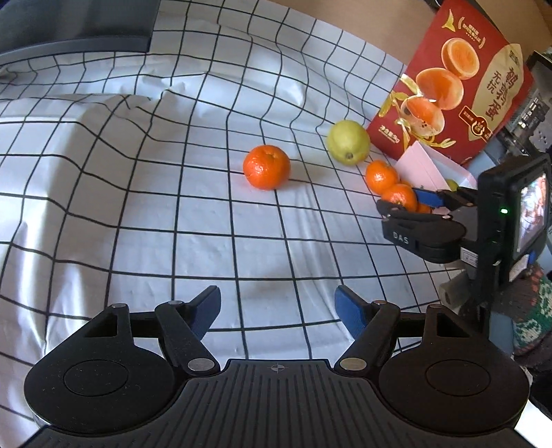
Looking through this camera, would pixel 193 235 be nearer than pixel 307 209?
Yes

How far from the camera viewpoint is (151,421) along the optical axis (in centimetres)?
3.6

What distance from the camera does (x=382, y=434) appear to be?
0.113 ft

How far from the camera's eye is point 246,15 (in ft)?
0.919

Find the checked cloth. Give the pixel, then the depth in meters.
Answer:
[137,206], 0.191 meters

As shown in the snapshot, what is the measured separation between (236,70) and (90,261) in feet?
0.952

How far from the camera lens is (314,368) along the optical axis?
57 millimetres

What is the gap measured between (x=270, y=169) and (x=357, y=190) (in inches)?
5.47

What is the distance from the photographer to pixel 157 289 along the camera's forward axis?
16.0cm

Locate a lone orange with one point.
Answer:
(266, 167)

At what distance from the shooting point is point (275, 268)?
205 mm

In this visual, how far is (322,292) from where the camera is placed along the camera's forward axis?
0.206 metres

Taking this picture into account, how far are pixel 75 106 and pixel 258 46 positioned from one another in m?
0.239

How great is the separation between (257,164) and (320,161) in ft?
0.410

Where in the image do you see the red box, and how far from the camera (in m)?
(459,86), 0.296 m

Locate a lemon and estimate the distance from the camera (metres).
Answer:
[347, 142], 0.300 metres

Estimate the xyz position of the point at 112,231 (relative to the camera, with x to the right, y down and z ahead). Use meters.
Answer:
(-0.125, 0.003, 0.169)

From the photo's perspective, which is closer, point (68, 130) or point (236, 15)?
point (68, 130)

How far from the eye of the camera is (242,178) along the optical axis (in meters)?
0.253

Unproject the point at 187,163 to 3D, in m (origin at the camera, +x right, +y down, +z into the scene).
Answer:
(-0.087, -0.062, 0.239)

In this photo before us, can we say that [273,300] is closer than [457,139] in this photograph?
Yes
